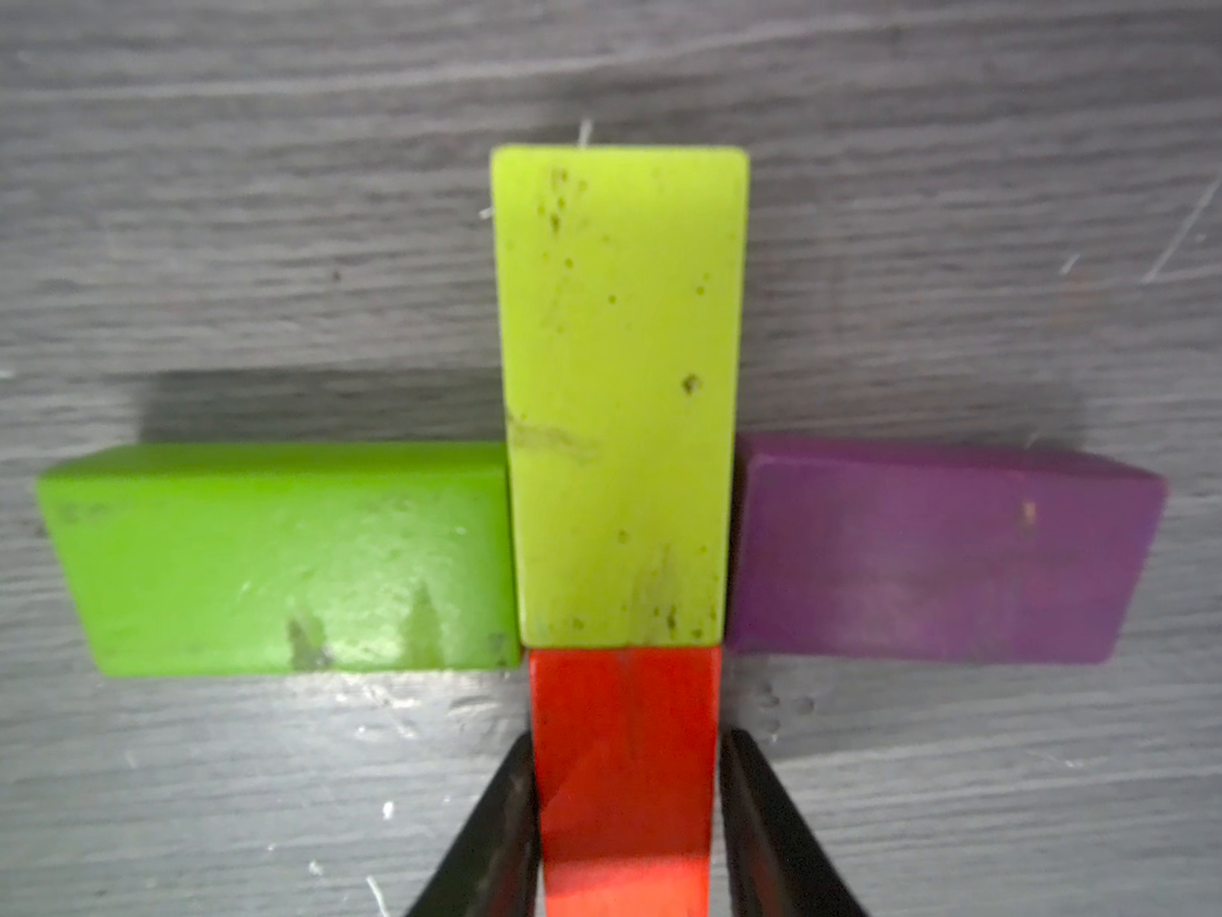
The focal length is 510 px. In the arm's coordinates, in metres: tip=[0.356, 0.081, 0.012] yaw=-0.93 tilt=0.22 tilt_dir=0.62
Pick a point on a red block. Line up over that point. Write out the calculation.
Red block: pixel (622, 801)
Spot straight below the gripper: (648, 755)
Gap right in the image ≈ -0.005 m
Gap up in the image ≈ 0.007 m (measured parallel to the ground, though from here the point appears below the landing spot)
Image right, in the arm's axes = (cos(yaw), sin(yaw)) = (cos(-0.93), sin(-0.93)) = (0.598, -0.802)
Image up, in the arm's axes = (-sin(yaw), cos(yaw)) = (0.802, 0.598)
Move = gap right × image right + gap up × image up = -0.005 × (0.598, -0.802) + 0.007 × (0.802, 0.598) = (0.003, 0.008) m
Target = tip + move = (0.356, 0.081) + (0.003, 0.008) = (0.359, 0.089) m
Distance to move = √(0.003² + 0.008²) = 0.009 m
Lined up already (within 0.02 m)? 0.009 < 0.02, so yes
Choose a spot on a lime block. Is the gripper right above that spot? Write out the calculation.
Lime block: pixel (619, 382)
Spot straight below the gripper: (648, 755)
Gap right in the image ≈ -0.005 m
Gap up in the image ≈ 0.066 m
Image right, in the arm's axes = (cos(yaw), sin(yaw)) = (cos(-0.93), sin(-0.93)) = (0.598, -0.802)
Image up, in the arm's axes = (-sin(yaw), cos(yaw)) = (0.802, 0.598)
Move = gap right × image right + gap up × image up = -0.005 × (0.598, -0.802) + 0.066 × (0.802, 0.598) = (0.050, 0.043) m
Target = tip + move = (0.356, 0.081) + (0.050, 0.043) = (0.406, 0.124) m
Distance to move = √(0.050² + 0.043²) = 0.066 m
Lined up (within 0.02 m)? 0.066 ≥ 0.02, so no
